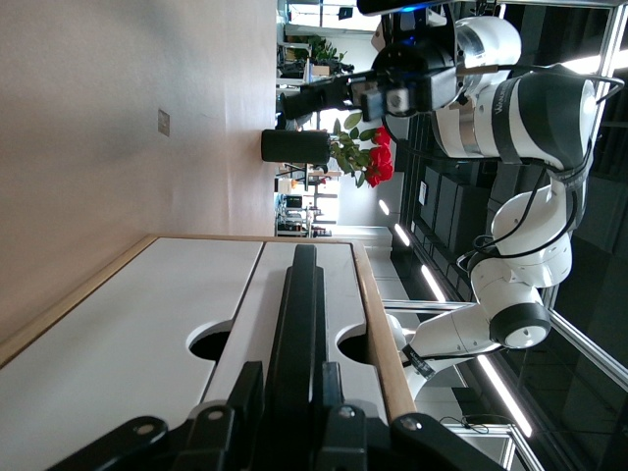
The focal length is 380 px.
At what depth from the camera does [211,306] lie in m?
0.245

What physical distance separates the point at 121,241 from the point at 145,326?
0.125 metres

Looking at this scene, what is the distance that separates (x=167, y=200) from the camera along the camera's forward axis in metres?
0.413

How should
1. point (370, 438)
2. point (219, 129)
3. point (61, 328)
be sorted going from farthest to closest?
point (219, 129)
point (61, 328)
point (370, 438)

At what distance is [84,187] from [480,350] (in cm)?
69.9

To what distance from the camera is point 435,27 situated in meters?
0.375

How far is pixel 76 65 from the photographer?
0.248 meters

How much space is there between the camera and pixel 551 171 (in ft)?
1.499

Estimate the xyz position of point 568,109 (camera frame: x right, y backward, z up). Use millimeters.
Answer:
(268, -402, 139)

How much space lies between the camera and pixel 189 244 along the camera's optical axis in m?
0.349

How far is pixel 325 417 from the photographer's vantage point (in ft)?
0.405

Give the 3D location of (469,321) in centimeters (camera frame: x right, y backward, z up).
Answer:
(29.0, -72.0, -15.5)

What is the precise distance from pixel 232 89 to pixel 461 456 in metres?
0.714

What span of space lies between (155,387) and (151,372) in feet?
0.041

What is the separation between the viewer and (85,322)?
0.225 m

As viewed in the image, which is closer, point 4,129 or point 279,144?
point 4,129

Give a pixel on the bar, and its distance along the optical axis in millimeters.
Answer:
(295,335), 167 millimeters
